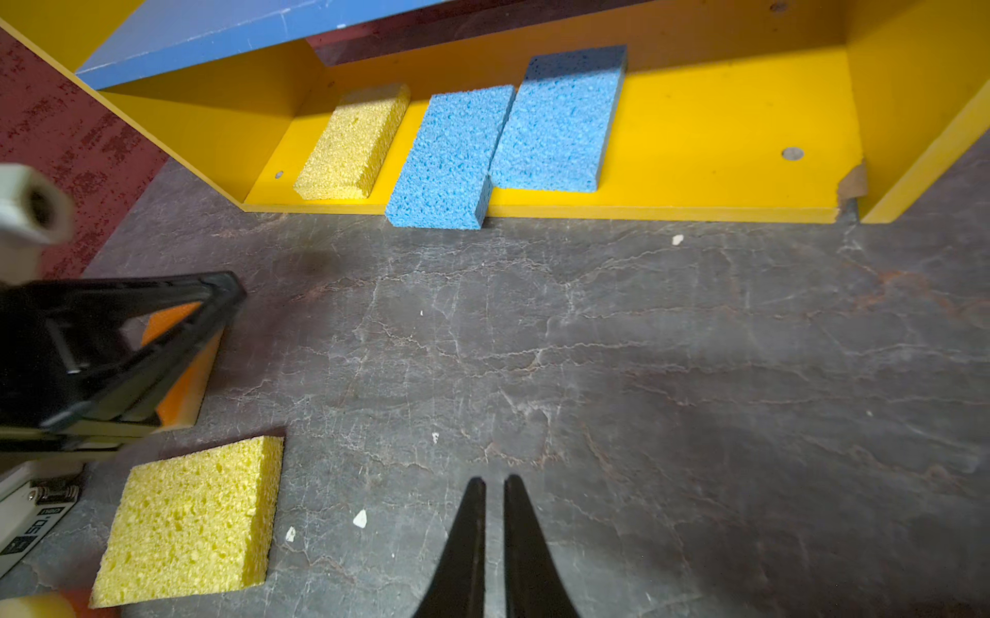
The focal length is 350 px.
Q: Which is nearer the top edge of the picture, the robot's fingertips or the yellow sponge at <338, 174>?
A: the yellow sponge at <338, 174>
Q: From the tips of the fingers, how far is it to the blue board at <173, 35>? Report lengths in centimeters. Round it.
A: 29 cm
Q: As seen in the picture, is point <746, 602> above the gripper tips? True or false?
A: false
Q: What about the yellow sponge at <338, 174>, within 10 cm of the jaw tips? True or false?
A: false
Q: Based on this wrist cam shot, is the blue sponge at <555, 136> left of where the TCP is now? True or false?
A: false
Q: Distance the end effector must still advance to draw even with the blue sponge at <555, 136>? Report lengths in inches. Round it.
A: 8 in
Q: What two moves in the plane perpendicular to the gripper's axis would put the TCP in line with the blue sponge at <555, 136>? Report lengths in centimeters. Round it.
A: 4 cm to the right, 8 cm up
